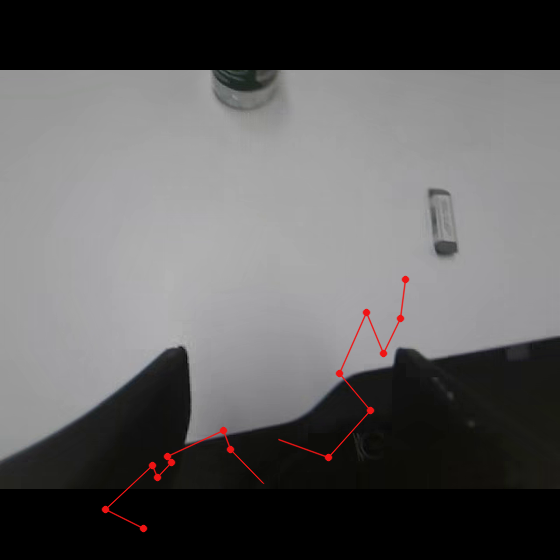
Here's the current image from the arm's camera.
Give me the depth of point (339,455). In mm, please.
Approximately 295 millimeters
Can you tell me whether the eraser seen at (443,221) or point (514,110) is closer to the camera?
The eraser seen at (443,221)
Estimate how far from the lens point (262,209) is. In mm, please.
Approximately 354 millimeters
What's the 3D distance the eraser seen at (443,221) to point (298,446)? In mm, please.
Approximately 214 millimeters
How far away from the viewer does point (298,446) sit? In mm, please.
Approximately 293 millimeters
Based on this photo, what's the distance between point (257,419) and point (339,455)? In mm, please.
Approximately 61 millimeters
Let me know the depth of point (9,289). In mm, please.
Approximately 306 millimeters
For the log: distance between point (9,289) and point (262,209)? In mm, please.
Approximately 193 millimeters
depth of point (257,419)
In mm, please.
Approximately 296 millimeters
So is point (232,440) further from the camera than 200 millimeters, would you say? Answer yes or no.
Yes
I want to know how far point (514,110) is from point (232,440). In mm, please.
Approximately 401 millimeters
